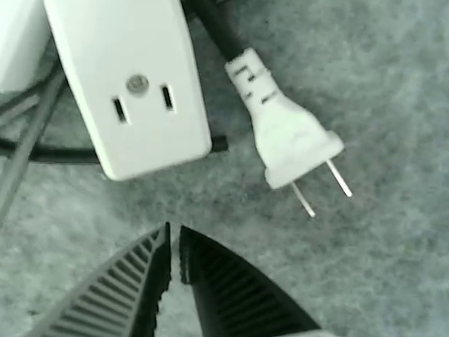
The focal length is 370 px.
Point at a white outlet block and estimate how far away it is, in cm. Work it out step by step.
Pixel: (135, 76)
Endpoints: (70, 85), (193, 50)
Apparent span = sqrt((193 - 70)**2 + (85 - 50)**2) = 128 px
Physical span ~ 3.0 cm
Distance = focal length * physical span / apparent span = 370 * 3.0 / 128 = 8.7 cm
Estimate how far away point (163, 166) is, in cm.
10.0
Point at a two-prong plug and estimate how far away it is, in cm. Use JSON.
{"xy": [289, 139], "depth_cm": 10.7}
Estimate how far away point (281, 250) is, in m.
0.131
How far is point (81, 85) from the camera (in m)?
0.086
